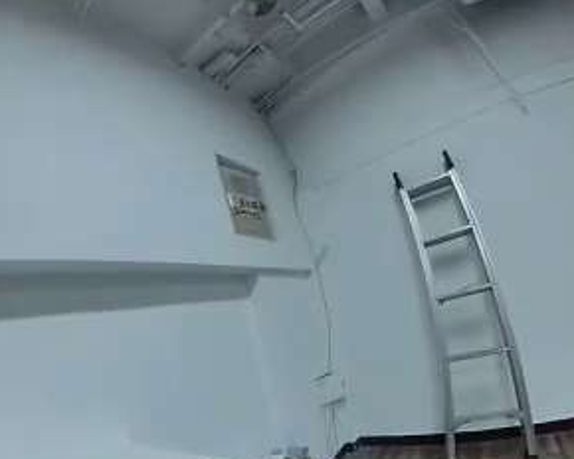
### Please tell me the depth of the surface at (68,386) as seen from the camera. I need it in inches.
The camera is 30.7 in from the surface at (68,386).

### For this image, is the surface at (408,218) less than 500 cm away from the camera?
Yes

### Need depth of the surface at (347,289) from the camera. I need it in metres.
About 2.299 m from the camera.

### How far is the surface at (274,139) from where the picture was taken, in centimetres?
Somewhere near 284.6 cm.

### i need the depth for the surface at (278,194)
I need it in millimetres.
It's about 2421 mm away.

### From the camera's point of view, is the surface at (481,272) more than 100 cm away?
Yes

